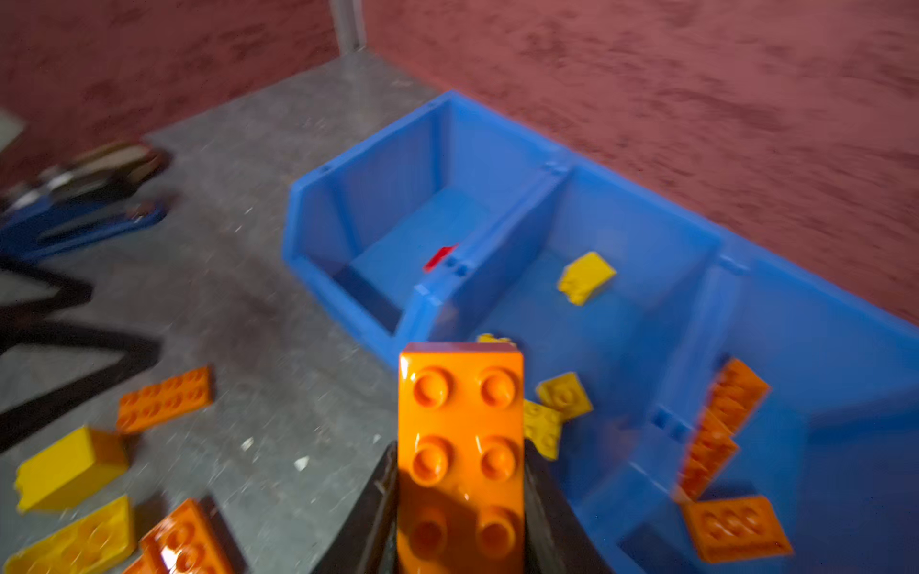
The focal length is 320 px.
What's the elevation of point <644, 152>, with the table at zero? 4.4 centimetres
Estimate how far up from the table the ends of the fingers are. 19.0 centimetres
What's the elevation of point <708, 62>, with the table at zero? 15.3 centimetres
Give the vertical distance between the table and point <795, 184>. 8.4 centimetres
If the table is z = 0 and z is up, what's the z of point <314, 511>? 0.0 centimetres
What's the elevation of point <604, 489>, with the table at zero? 9.1 centimetres
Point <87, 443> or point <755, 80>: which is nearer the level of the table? Point <87, 443>
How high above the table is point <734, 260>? 11.4 centimetres
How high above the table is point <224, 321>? 0.0 centimetres
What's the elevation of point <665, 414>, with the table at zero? 11.2 centimetres
